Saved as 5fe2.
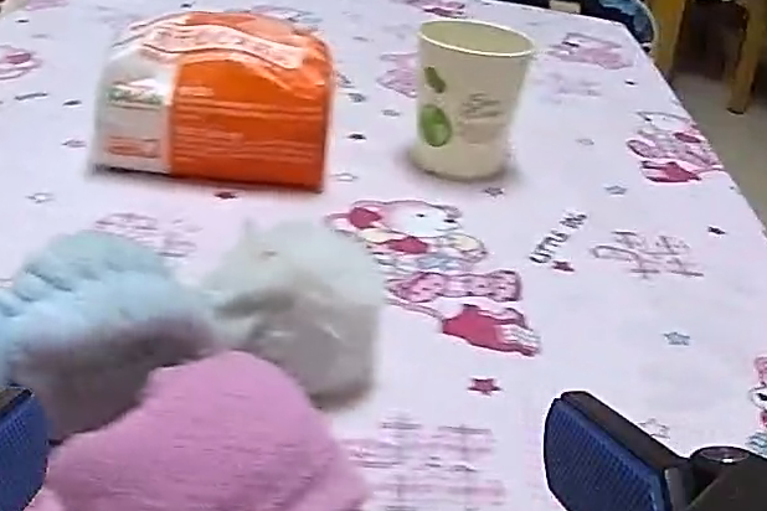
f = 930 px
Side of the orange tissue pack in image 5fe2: left.
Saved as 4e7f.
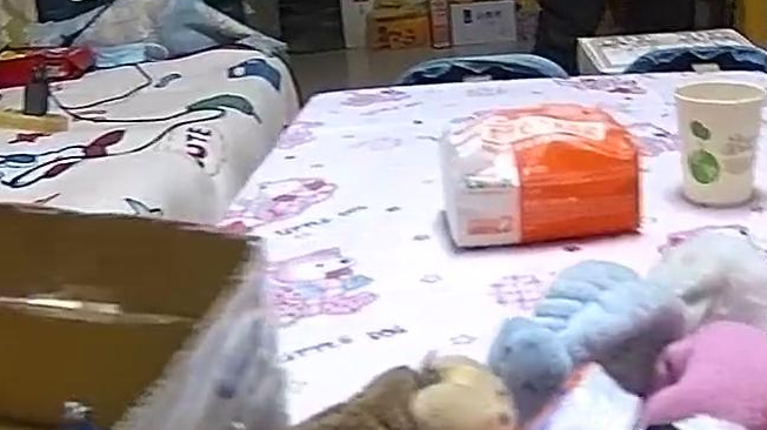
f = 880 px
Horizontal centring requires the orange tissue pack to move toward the left.
